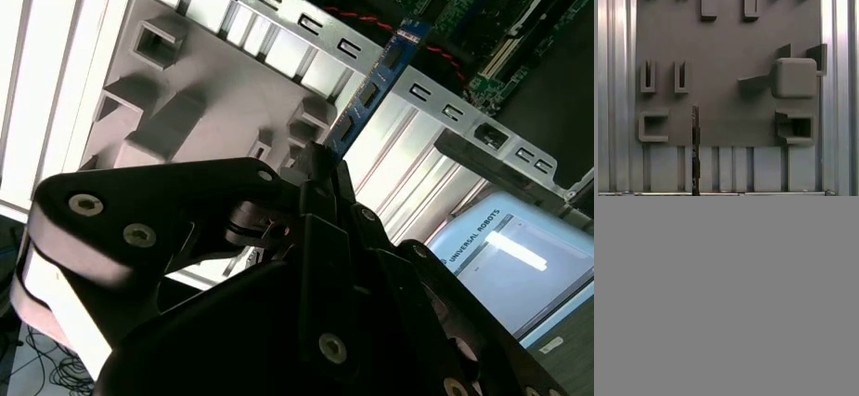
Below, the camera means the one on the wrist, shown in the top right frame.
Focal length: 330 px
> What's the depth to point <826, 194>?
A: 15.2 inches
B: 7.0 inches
A
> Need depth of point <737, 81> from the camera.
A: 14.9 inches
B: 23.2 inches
A
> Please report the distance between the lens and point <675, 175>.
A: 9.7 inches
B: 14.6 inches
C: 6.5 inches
B
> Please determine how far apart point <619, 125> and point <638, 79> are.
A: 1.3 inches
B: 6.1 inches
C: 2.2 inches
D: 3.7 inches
C
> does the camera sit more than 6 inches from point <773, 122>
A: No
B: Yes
B
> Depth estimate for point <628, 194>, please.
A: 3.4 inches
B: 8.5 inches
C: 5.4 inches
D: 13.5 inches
D
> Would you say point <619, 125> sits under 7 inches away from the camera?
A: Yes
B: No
B
